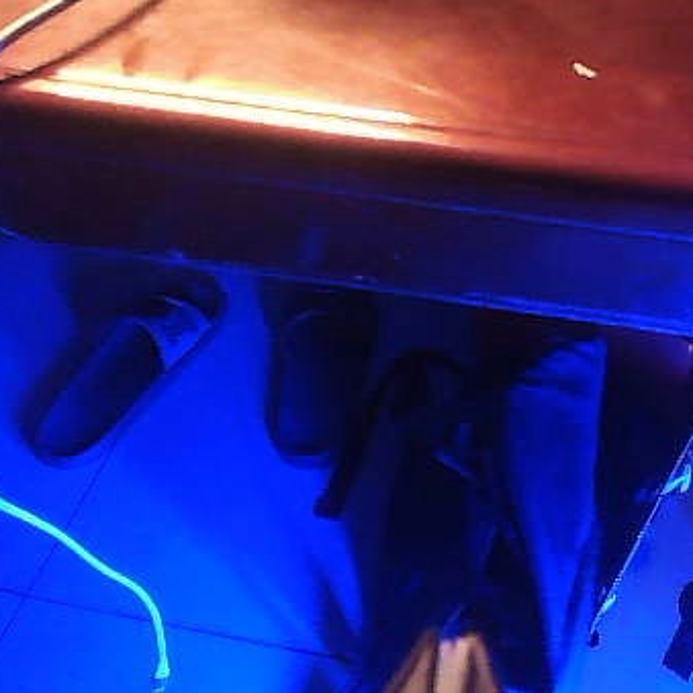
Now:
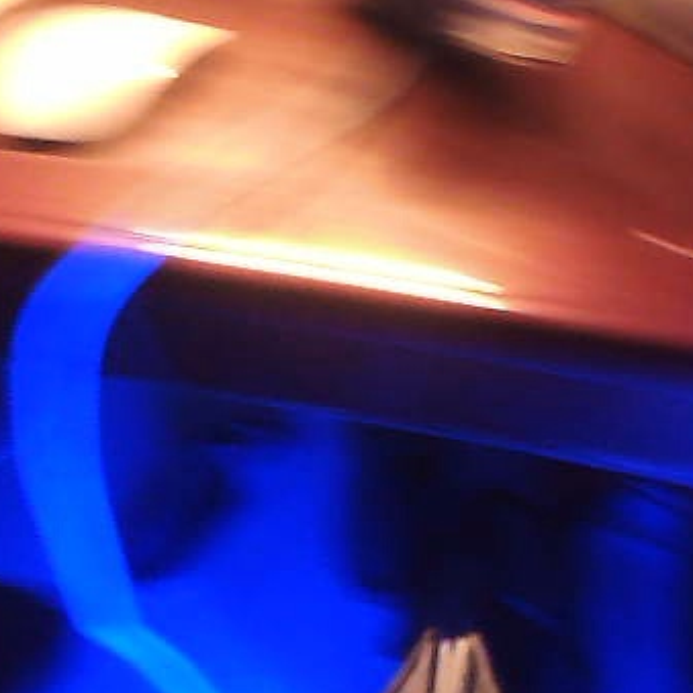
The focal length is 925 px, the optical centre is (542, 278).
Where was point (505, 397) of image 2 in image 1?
[400, 244]
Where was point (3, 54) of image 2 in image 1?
out of view
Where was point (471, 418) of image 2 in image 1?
[363, 269]
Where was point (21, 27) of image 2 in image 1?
out of view
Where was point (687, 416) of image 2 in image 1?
[603, 254]
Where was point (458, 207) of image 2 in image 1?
[335, 29]
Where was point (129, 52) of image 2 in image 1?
out of view
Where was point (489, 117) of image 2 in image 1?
out of view
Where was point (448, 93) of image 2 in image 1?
out of view
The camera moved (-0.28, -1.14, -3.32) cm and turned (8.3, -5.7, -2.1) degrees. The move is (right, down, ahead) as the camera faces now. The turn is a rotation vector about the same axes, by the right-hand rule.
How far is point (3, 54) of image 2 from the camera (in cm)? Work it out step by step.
Same point in image 1: out of view, so can't triangulate
Depth ≈ 44.1 cm
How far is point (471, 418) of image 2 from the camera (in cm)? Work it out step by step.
Same point in image 1: (363, 269)
Lens distortion: small
Without the rotation = (363, 269) rotated by (-8.3, 5.7, 2.1) degrees = (454, 398)
Disparity in y = 398 − 418 = -20 px
Pixels from centre = 398 − 278 = 120 px
Depth = (focal length × move down − pixels from centre × move ahead) ÷ disparity = (925 × (-1.14) − 120 × (-3.32)) ÷ (-20) = (-1054.5 − (-398.4)) ÷ (-20) = -656.1 ÷ (-20) = 32.8 cm
